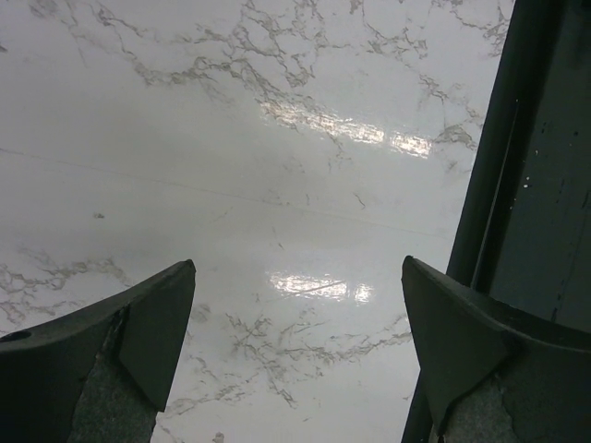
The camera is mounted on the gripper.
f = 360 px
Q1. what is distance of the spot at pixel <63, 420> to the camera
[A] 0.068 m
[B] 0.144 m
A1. A

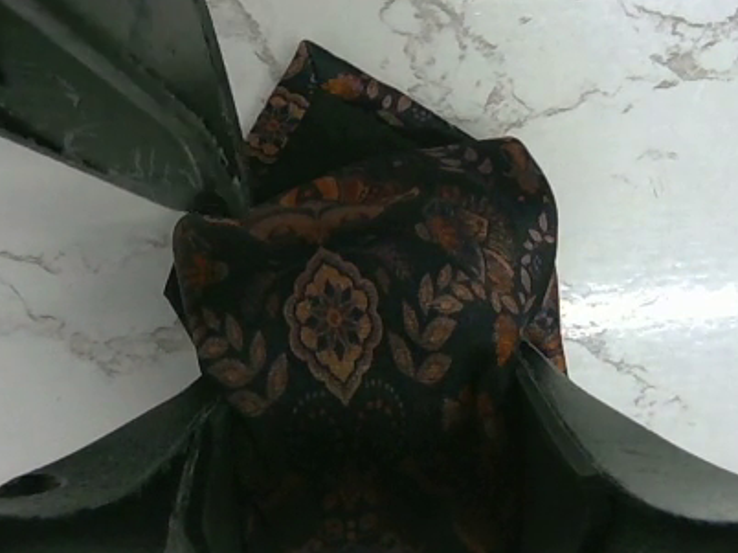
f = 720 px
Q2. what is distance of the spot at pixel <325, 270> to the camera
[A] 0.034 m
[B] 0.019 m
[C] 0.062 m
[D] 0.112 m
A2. D

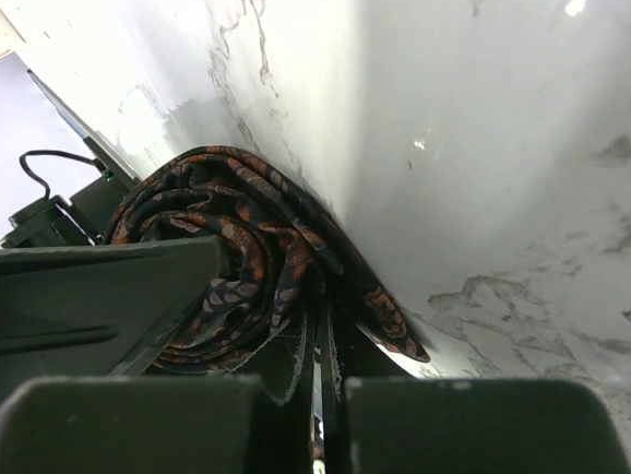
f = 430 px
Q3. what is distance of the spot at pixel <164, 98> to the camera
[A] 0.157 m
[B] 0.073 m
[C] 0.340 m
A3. A

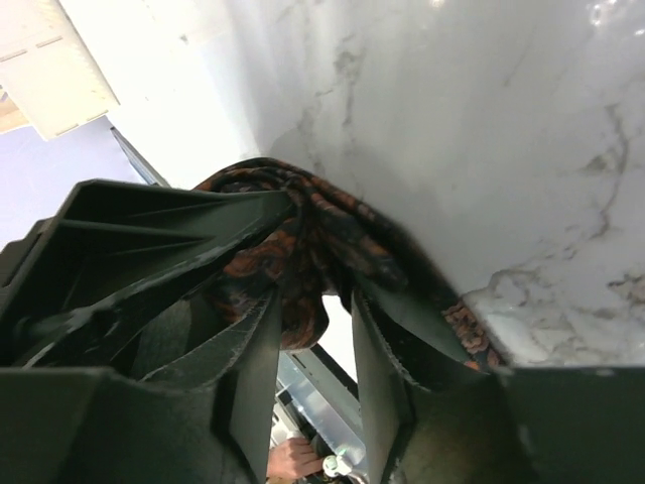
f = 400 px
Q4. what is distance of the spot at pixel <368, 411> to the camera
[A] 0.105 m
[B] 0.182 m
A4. A

